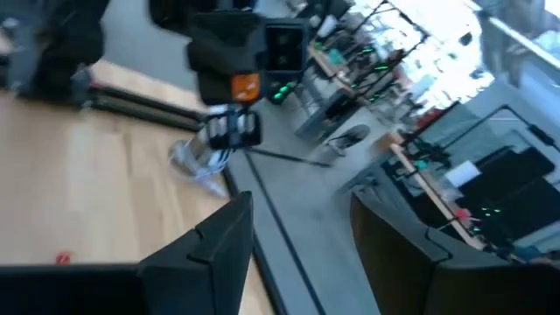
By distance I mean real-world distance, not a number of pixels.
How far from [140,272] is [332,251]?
2745mm

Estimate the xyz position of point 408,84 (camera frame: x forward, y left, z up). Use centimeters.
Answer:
(390.4, -178.4, 100.3)

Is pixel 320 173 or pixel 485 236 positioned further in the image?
pixel 320 173

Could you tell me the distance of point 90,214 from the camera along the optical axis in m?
0.453

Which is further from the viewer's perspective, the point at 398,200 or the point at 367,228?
the point at 398,200

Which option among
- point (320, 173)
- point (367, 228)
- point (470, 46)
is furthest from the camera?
point (470, 46)

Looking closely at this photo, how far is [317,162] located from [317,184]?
44.6 cm

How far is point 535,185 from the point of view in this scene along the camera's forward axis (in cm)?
246.7

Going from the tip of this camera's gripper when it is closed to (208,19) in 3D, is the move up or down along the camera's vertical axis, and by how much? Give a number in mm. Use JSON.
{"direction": "up", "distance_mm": 131}

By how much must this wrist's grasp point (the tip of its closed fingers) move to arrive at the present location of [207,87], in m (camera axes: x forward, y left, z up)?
(0.123, 0.069, 0.075)

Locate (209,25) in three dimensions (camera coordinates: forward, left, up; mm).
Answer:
(232, 57, 107)

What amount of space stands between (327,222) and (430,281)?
294.0cm

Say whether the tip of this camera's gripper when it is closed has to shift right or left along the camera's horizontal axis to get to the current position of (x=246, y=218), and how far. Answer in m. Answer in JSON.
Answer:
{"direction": "left", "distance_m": 0.021}

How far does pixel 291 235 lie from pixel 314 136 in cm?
194.6

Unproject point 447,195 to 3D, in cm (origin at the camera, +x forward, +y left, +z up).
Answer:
(259.1, -154.8, -35.3)

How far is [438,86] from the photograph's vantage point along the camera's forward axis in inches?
155.01

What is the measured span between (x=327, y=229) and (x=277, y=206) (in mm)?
649

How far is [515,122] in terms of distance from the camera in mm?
2996

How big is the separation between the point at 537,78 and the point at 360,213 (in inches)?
187.00

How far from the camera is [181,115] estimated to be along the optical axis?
76.8 centimetres

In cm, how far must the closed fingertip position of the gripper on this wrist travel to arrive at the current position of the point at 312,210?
280.7

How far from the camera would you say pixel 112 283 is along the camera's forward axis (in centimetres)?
3.6

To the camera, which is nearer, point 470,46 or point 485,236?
point 485,236

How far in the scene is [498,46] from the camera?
3721 millimetres

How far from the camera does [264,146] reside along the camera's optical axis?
304.1 cm

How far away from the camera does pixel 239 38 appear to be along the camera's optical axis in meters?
0.230

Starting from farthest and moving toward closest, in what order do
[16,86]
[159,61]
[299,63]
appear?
[159,61] > [16,86] > [299,63]
